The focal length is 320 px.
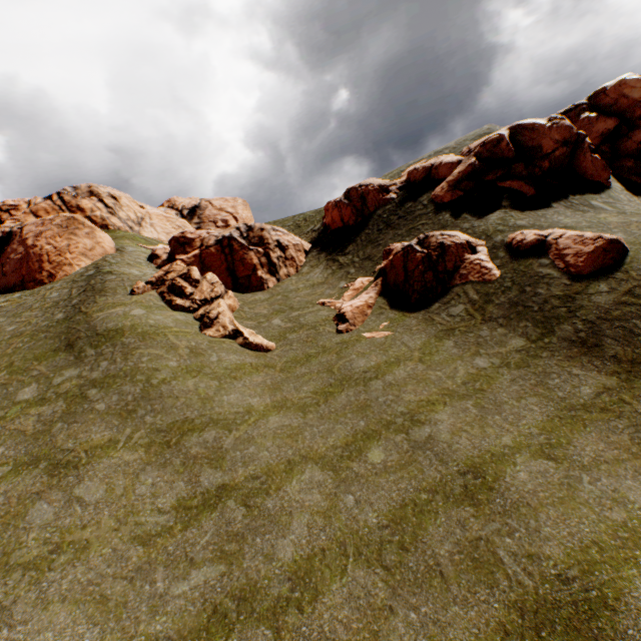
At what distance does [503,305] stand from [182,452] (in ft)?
52.2

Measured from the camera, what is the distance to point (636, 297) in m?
13.3

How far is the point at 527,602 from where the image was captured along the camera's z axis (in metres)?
7.21

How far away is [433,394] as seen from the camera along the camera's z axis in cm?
1323

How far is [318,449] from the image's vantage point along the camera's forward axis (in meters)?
11.9

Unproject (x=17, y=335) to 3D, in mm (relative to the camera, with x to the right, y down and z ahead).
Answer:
(-17518, 840, 18531)

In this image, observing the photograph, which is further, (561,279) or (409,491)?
(561,279)

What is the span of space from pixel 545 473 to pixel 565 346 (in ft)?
20.3

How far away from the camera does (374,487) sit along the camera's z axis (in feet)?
33.8

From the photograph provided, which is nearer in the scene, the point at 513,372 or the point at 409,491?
the point at 409,491

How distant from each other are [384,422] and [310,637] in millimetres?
6647

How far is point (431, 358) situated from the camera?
15242mm

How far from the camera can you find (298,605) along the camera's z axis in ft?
26.2

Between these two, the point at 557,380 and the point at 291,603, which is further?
the point at 557,380

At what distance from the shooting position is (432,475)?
1017 cm

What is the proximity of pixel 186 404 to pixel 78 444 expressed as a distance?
3.97 metres

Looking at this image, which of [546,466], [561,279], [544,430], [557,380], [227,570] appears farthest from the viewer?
[561,279]

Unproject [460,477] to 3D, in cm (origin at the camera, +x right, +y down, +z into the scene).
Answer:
(430, 483, 987)

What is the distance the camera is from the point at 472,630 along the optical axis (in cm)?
711

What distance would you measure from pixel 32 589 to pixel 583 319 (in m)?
20.7

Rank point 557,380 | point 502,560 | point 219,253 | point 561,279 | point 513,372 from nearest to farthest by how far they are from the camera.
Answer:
1. point 502,560
2. point 557,380
3. point 513,372
4. point 561,279
5. point 219,253

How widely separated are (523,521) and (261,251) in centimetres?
2489

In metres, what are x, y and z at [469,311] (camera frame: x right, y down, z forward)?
(7.81, -0.45, 16.83)
